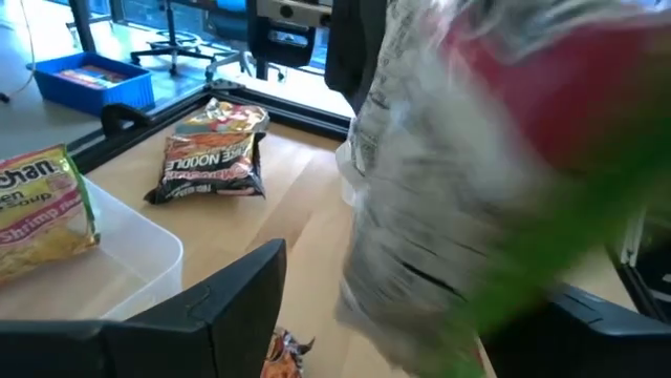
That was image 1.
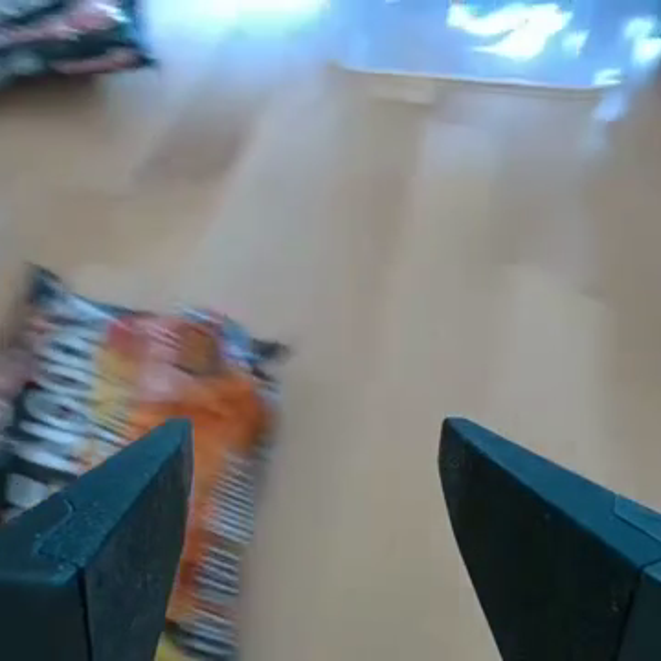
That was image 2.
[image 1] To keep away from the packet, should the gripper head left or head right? right
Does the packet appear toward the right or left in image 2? left
